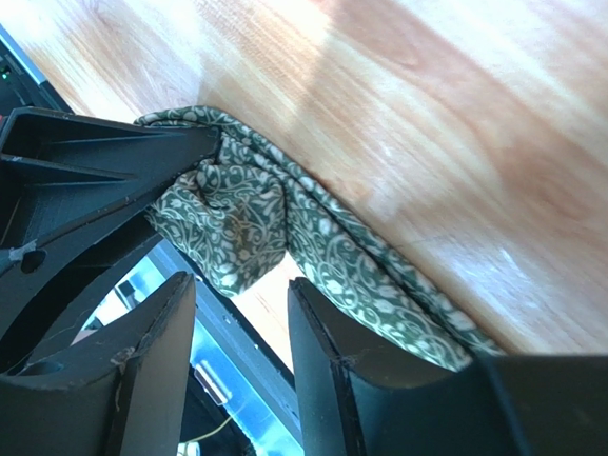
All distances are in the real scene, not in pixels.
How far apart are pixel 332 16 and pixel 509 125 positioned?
4.5cm

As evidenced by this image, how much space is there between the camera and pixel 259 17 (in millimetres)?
121

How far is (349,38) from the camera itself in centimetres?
10.4

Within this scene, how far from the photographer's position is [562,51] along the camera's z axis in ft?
0.247

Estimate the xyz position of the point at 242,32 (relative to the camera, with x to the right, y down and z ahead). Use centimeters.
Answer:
(-1.8, -5.7, 13.0)

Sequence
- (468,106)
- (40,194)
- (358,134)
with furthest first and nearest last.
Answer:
(40,194)
(358,134)
(468,106)

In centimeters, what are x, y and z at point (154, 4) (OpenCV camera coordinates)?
(-5.5, -8.2, 15.9)

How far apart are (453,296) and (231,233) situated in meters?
0.071

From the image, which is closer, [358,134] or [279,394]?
[358,134]

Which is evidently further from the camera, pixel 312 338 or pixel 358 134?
pixel 358 134

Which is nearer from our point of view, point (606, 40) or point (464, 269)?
point (606, 40)

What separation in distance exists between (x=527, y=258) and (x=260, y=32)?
87 mm

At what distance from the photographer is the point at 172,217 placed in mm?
161

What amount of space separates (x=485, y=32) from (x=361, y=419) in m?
0.066

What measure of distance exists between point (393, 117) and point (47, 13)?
26.4 cm

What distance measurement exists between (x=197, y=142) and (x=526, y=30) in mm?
114

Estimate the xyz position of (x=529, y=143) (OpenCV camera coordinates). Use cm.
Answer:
(4.0, -1.5, 8.8)

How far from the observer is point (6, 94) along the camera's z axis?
0.430 m

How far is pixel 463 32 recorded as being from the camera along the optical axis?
84 mm

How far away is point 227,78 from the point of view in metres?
0.152

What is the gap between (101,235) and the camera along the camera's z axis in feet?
0.499

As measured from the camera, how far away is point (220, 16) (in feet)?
0.439

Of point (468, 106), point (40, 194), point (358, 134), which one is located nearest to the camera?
point (468, 106)
